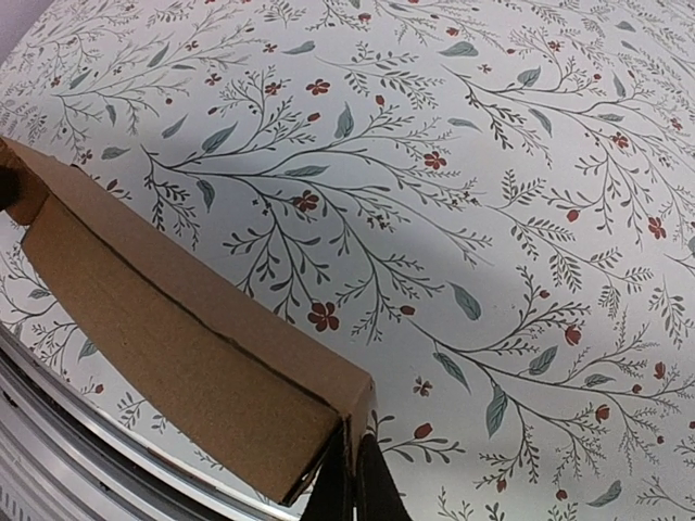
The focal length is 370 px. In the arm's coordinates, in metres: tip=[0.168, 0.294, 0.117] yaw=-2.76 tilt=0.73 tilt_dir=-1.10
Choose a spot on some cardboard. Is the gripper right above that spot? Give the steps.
Cardboard: at (250, 388)
Spot straight below the gripper: (368, 407)
Error right in the picture ≈ -0.034 m
Error up in the picture ≈ 0.017 m
Picture right, in the arm's axes = (cos(yaw), sin(yaw)) = (cos(-2.76), sin(-2.76)) = (-0.928, -0.372)
Picture up, in the arm's axes = (-sin(yaw), cos(yaw)) = (0.372, -0.928)
Move = error right × picture right + error up × picture up = -0.034 × (-0.928, -0.372) + 0.017 × (0.372, -0.928) = (0.038, -0.003) m
Target = tip + move = (0.168, 0.294) + (0.038, -0.003) = (0.206, 0.291) m
Distance to move = √(0.038² + (-0.003)²) = 0.038 m
Lined up (within 0.02 m)? 0.038 ≥ 0.02, so no
